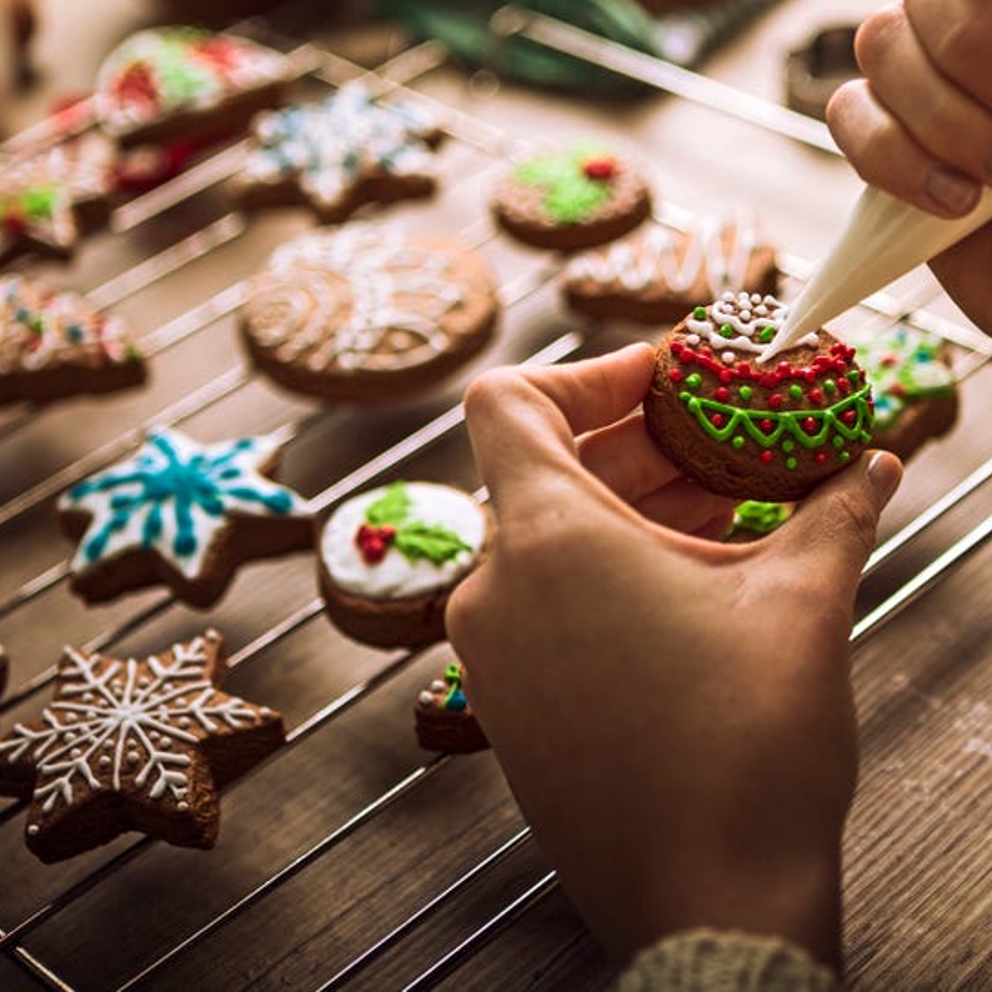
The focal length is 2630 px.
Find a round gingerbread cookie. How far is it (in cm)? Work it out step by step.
Location: (367, 313)
Edges: (240, 324), (498, 300)
Size in the image = √((498 - 240)² + (324 - 300)²) = 259 px
True size ≈ 7.1 cm
Distance from the camera = focal length × true size / size in the image = 2630 × 7.1 / 259 = 72.1 cm
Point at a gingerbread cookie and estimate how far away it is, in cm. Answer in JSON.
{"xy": [129, 751], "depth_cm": 60.3}
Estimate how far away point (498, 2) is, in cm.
87.2
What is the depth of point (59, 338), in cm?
71.7
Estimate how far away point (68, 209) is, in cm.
77.3
